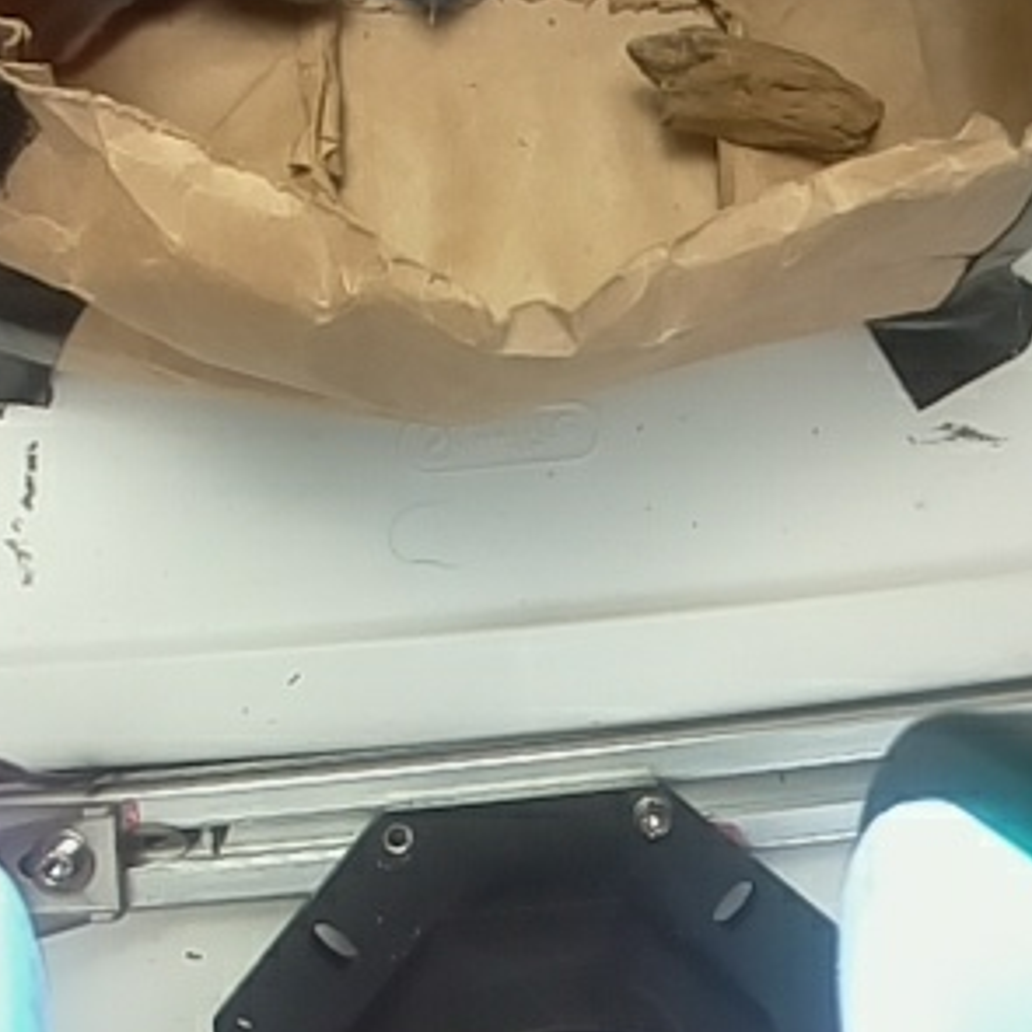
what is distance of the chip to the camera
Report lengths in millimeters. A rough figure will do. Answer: The camera is 288 mm from the chip.
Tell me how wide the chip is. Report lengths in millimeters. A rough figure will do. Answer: Somewhere near 26 mm.
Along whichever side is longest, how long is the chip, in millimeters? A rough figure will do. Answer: That's around 62 mm.
